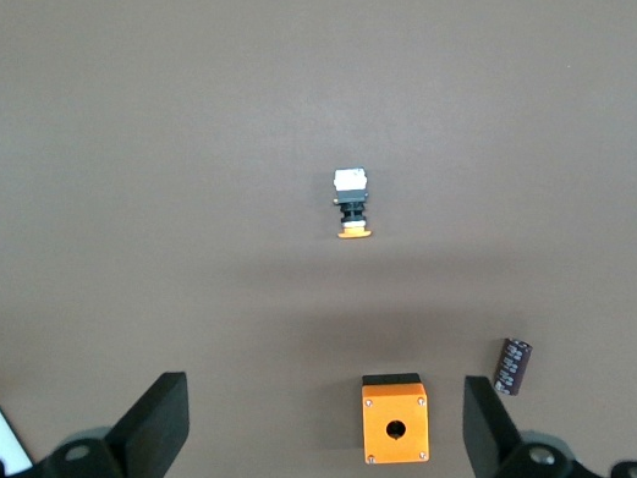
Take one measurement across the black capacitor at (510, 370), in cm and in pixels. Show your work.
Actual size ≈ 6.8 cm
Endpoints: (504, 394), (519, 340)
Apparent size = √((519 − 504)² + (394 − 340)²) = 56 px
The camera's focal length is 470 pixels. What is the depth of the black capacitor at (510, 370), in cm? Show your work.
Depth = focal length × actual size ÷ apparent size = 470 × 6.8 ÷ 56 = 57.1 cm
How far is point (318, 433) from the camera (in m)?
0.591
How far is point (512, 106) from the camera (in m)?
0.565
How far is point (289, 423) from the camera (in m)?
0.590
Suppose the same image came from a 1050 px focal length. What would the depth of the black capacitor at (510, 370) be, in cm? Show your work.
Depth = focal length × actual size ÷ apparent size = 1050 × 6.8 ÷ 56 = 127.5 cm
